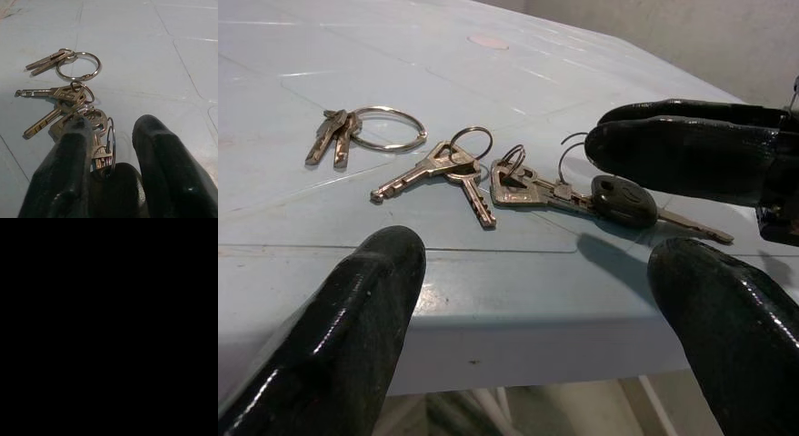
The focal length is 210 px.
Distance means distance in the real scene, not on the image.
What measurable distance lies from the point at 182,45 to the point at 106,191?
17.7cm

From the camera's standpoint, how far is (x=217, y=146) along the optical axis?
0.13 metres

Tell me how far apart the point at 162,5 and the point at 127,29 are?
96 mm

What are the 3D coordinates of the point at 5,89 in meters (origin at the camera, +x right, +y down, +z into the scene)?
(-0.081, -0.016, 0.162)

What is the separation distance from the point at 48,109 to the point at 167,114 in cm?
8.4

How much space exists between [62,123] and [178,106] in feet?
0.27

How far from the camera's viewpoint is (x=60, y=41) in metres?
0.21

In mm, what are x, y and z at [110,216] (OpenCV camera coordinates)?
(0, 46, 90)

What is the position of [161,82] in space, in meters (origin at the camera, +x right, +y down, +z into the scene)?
(0.042, -0.022, 0.173)

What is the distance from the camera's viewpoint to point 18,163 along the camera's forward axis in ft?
0.38

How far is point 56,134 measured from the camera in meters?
0.13

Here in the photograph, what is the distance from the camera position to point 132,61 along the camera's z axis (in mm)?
194

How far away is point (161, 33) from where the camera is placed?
23.7 centimetres

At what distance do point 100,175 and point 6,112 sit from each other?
8.6cm

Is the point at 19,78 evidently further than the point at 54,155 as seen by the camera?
Yes

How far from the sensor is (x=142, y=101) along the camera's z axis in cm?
15.6

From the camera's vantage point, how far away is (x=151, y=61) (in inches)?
7.70

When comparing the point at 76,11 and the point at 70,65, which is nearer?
the point at 70,65

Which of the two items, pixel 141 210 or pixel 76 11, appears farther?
pixel 76 11

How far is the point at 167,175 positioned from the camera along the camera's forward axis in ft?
0.21

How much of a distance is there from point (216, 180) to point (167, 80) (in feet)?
0.28

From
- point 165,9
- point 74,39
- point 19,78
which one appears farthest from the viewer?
point 165,9

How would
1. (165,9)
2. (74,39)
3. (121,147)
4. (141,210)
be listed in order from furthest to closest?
(165,9) > (74,39) > (121,147) > (141,210)
